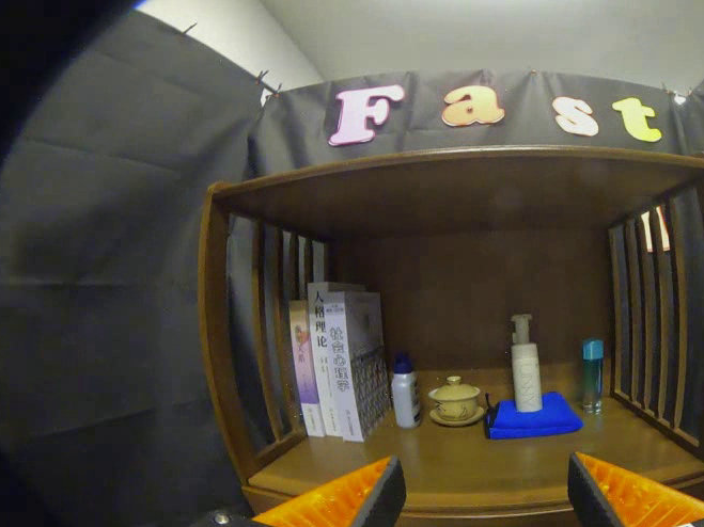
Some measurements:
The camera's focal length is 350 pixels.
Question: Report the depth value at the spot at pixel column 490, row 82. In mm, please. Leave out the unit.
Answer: 1159

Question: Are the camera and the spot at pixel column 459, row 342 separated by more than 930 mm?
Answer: No

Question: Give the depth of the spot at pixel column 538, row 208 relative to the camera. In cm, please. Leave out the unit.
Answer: 43.2

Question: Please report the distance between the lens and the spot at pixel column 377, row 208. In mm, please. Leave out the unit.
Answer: 464

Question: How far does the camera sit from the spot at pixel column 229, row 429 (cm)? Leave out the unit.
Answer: 34.0

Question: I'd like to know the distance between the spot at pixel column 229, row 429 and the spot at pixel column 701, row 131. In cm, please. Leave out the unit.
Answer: 167.9

